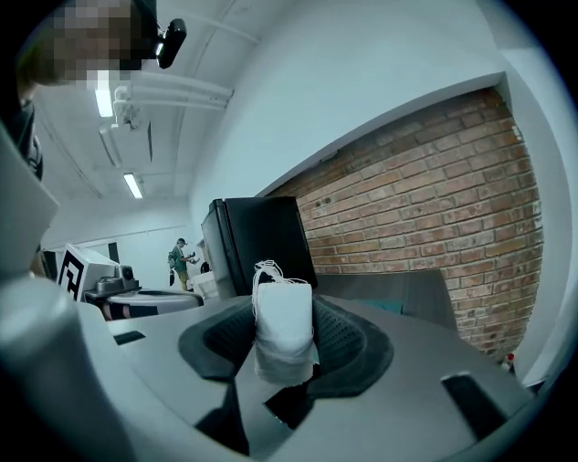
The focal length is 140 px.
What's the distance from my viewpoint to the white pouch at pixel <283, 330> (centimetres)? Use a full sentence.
The white pouch at pixel <283, 330> has a depth from the camera of 8.0 centimetres.

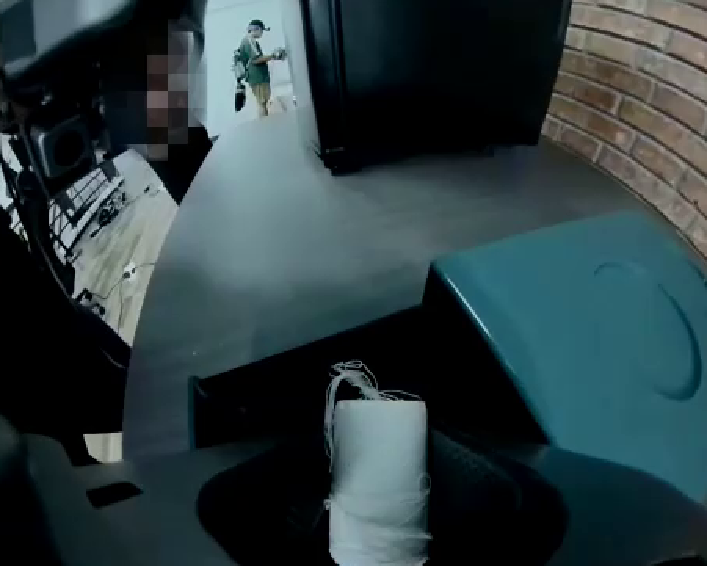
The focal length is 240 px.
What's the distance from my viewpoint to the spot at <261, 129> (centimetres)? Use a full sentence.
The spot at <261, 129> has a depth from the camera of 61.4 centimetres.

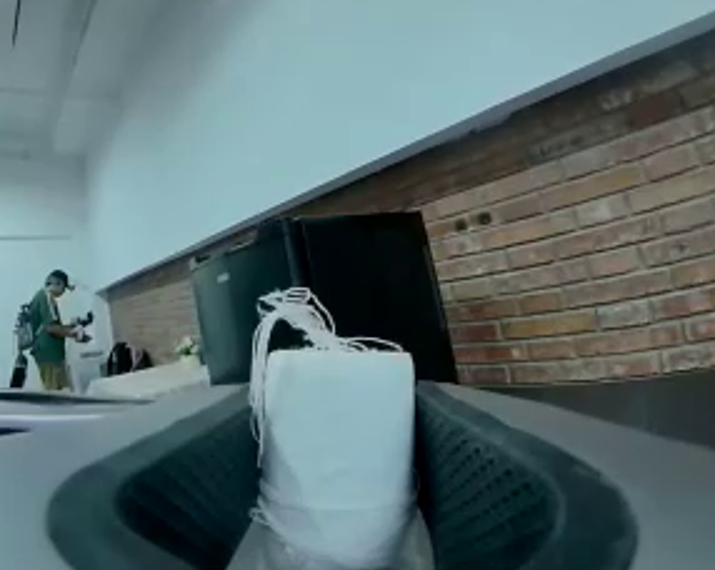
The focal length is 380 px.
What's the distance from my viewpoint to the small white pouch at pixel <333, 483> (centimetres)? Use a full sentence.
The small white pouch at pixel <333, 483> has a depth from the camera of 9.5 centimetres.

